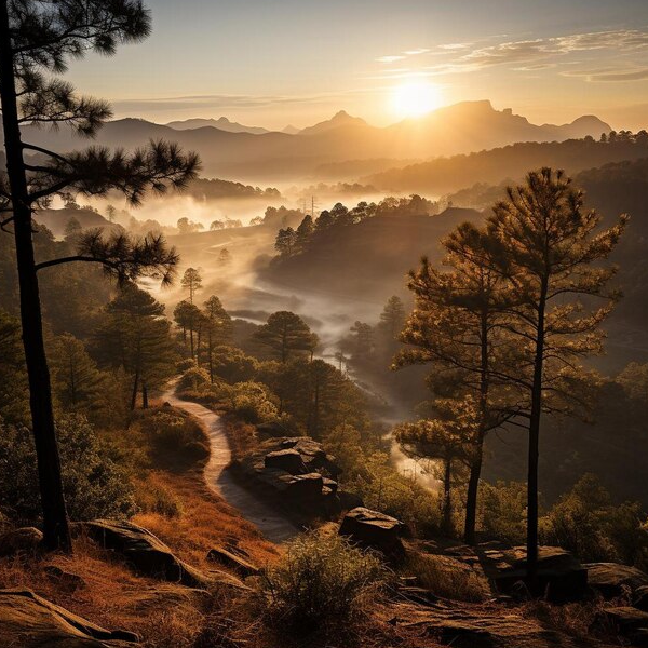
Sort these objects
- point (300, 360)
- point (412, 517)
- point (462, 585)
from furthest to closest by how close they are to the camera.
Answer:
point (300, 360), point (412, 517), point (462, 585)

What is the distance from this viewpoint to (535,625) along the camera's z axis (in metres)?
7.41

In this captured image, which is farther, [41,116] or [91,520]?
[91,520]

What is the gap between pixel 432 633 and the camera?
6825mm

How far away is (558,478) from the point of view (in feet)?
194

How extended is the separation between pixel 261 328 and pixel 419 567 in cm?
4341

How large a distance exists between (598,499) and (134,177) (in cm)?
3513

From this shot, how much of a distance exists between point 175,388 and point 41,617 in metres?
43.2

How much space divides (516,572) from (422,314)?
25.2ft

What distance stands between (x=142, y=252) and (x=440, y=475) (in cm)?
2138

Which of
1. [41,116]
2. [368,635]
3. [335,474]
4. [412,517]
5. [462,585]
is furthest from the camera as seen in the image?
[335,474]

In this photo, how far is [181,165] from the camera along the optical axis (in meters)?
7.87

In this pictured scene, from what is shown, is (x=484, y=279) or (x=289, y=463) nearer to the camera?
(x=484, y=279)

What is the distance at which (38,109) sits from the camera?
8079mm

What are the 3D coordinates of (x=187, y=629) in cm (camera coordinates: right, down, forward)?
(-144, 322, 528)

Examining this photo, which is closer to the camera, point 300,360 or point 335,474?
point 335,474

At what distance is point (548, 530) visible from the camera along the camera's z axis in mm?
18860

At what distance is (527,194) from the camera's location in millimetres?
12892

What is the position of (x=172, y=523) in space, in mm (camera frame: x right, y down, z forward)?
(-4264, 5601, 14035)

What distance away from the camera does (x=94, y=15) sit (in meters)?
7.54

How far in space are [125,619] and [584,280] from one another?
1234 cm

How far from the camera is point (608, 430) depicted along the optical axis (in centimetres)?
6428

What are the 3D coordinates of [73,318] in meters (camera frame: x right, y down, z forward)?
(-38.04, -0.90, 75.94)
